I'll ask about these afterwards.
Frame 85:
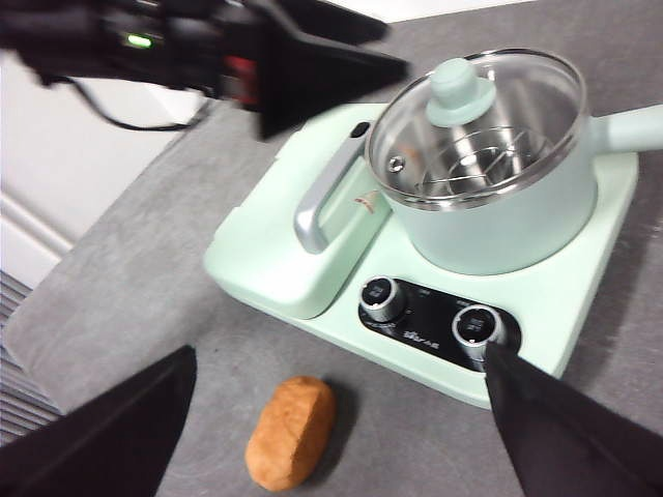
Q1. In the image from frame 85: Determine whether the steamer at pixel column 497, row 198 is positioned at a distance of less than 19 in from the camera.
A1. yes

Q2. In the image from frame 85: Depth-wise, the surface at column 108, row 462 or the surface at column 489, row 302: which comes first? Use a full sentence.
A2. Of the surface at column 108, row 462 and the surface at column 489, row 302, the camera is closer to the surface at column 108, row 462.

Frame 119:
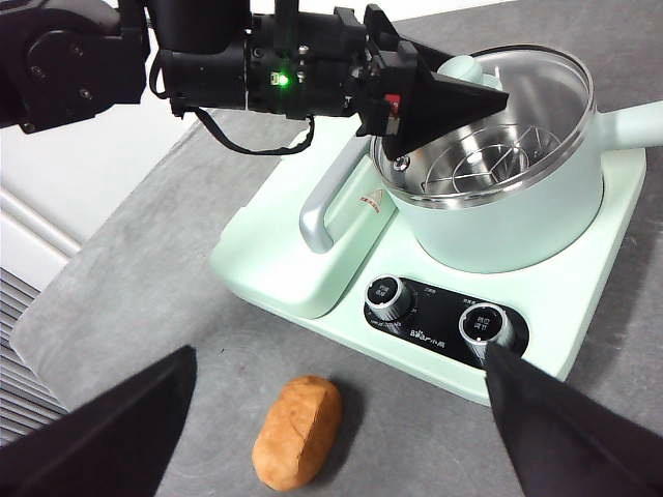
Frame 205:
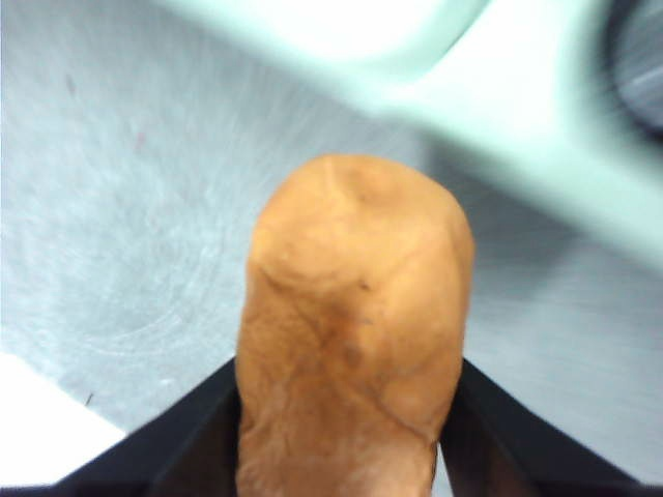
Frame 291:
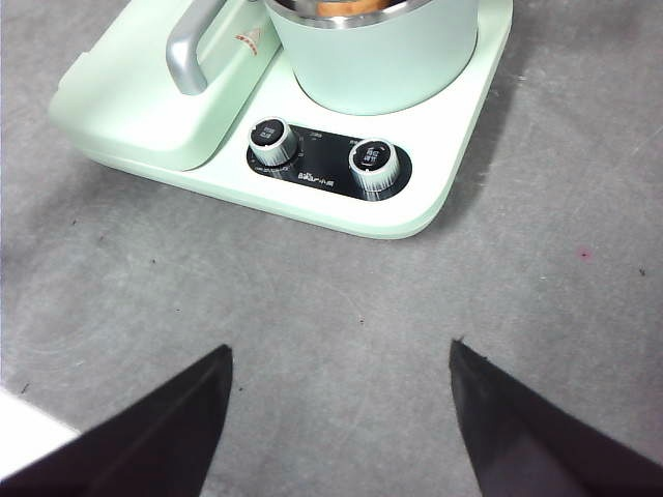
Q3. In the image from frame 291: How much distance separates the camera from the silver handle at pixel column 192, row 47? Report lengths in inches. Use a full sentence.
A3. Looking through the camera, the silver handle at pixel column 192, row 47 is about 13.7 in away.

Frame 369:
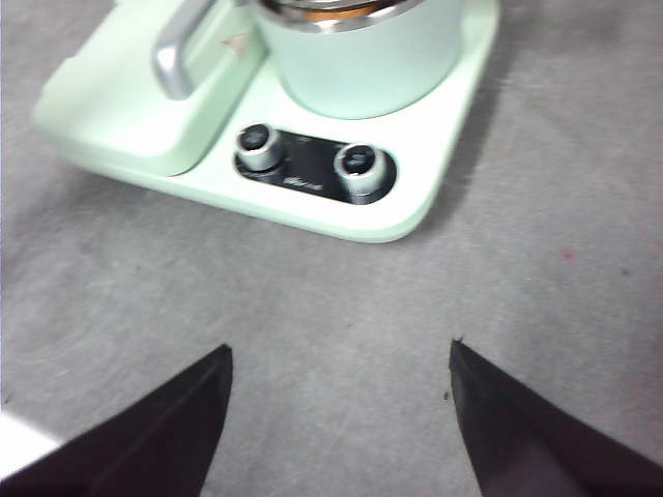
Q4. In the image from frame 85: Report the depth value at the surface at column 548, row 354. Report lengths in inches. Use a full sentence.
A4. The depth at the surface at column 548, row 354 is 12.0 in.

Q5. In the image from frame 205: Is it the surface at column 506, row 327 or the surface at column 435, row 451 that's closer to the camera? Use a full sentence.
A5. Of the surface at column 506, row 327 and the surface at column 435, row 451, the one in front from the camera's view is the surface at column 435, row 451.

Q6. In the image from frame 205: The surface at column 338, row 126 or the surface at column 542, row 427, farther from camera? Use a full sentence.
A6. Given the surface at column 338, row 126 and the surface at column 542, row 427, the farther one from the lens is the surface at column 338, row 126.

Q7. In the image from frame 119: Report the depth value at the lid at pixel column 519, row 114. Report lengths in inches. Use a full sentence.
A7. The lid at pixel column 519, row 114 has a depth from the camera of 14.1 in.

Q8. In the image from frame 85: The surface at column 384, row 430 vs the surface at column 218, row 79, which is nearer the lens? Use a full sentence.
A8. Of the surface at column 384, row 430 and the surface at column 218, row 79, nearest the camera position is the surface at column 218, row 79.

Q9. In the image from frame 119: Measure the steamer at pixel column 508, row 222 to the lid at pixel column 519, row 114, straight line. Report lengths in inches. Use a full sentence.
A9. A string stretched from the steamer at pixel column 508, row 222 to the lid at pixel column 519, row 114 would measure 3.8 in.

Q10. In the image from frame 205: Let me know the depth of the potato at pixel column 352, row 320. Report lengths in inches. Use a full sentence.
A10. In camera coordinates, the potato at pixel column 352, row 320 has a depth of 3.5 in.

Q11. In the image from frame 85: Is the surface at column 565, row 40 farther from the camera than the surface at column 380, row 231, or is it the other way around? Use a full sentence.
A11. From the camera's viewpoint, the farther of the surface at column 565, row 40 and the surface at column 380, row 231 is the surface at column 565, row 40.

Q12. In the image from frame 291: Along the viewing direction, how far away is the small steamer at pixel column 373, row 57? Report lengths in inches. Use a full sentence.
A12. Measured from the camera, the small steamer at pixel column 373, row 57 is 12.4 in away.

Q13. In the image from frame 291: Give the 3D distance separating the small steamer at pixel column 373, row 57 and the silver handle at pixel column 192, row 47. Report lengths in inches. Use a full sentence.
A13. The small steamer at pixel column 373, row 57 and the silver handle at pixel column 192, row 47 sit about 5.4 in from each other.

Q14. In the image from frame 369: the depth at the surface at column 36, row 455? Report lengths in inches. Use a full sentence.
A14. The picture puts the surface at column 36, row 455 at a depth of 13.8 in.

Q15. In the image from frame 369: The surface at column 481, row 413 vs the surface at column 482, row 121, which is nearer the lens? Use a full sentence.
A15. Of the surface at column 481, row 413 and the surface at column 482, row 121, the one in front from the camera's view is the surface at column 481, row 413.

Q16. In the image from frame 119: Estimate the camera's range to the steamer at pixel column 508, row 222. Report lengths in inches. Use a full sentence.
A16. Along the camera's viewing axis, the steamer at pixel column 508, row 222 is 12.4 in out.

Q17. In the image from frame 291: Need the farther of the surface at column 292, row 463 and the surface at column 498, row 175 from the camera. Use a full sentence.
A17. Of the surface at column 292, row 463 and the surface at column 498, row 175, the more distant from the viewpoint is the surface at column 498, row 175.

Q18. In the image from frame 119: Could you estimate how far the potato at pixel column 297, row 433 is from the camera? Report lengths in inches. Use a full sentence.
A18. Measured from the camera, the potato at pixel column 297, row 433 is 14.4 in away.

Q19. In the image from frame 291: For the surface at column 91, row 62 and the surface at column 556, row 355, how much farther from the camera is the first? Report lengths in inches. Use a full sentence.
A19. With the surface at column 556, row 355 set to zero depth, the surface at column 91, row 62 sits at 4.5 in.

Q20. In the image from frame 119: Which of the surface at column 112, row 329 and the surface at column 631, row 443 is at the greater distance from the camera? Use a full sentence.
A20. Checking the surface at column 112, row 329 against the surface at column 631, row 443, the farther from the camera turns out to be the surface at column 112, row 329.

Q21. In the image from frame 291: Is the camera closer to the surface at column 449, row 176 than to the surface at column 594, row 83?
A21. yes

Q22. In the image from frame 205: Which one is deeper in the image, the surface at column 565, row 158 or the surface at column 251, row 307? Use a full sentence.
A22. Of the pair the surface at column 251, row 307 and the surface at column 565, row 158, the one farther out is the surface at column 565, row 158.

